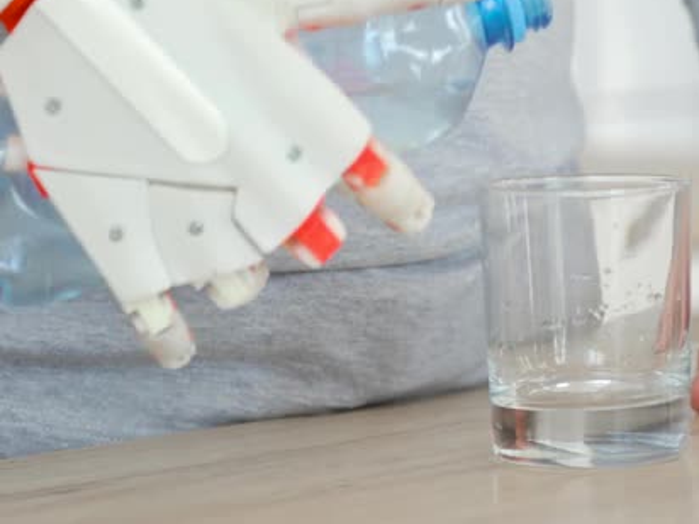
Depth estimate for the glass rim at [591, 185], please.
38.3 in

